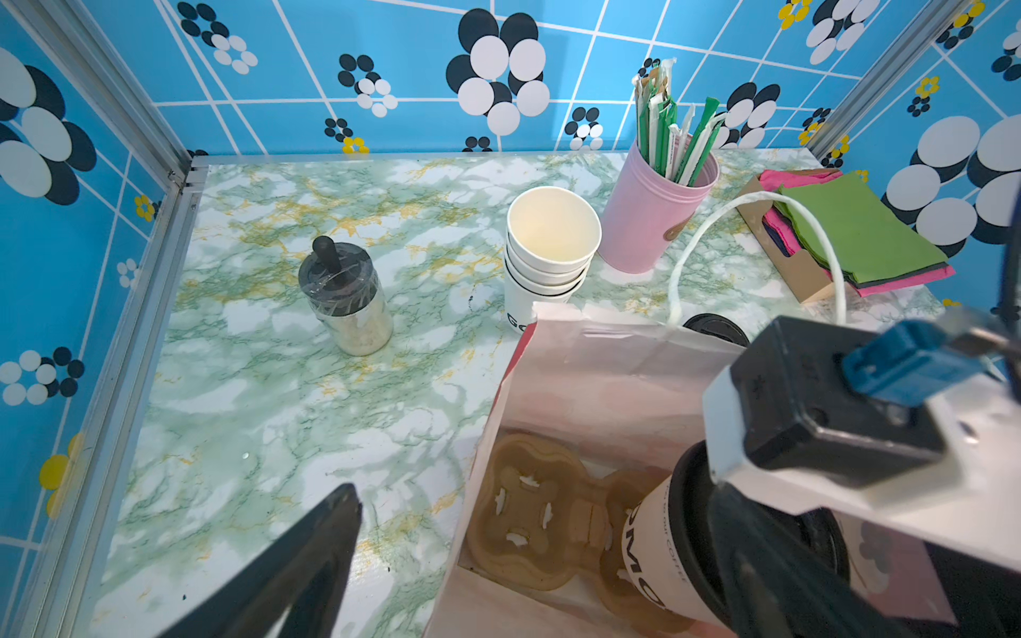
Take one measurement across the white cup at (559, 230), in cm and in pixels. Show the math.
Physical size ≈ 8.9 cm
Edge pixels: (508, 230), (601, 230)
Size in the image = 601 − 508 = 93 px
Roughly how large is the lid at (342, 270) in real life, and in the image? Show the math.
Physical size ≈ 6.6 cm
Edge pixels: (321, 313), (355, 245)
Size in the image = √((355 − 321)² + (313 − 245)²) = 76 px
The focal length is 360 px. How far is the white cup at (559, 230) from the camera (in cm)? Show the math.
Distance from the camera = focal length × physical size / size in the image = 360 × 8.9 / 93 = 34.5 cm
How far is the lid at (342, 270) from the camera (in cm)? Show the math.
Distance from the camera = focal length × physical size / size in the image = 360 × 6.6 / 76 = 31.3 cm
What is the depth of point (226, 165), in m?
0.511
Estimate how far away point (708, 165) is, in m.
0.440
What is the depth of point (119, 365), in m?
0.373
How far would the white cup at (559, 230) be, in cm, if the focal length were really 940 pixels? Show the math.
Distance from the camera = focal length × physical size / size in the image = 940 × 8.9 / 93 = 90.0 cm
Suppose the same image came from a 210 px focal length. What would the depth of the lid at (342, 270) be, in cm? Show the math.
Distance from the camera = focal length × physical size / size in the image = 210 × 6.6 / 76 = 18.2 cm
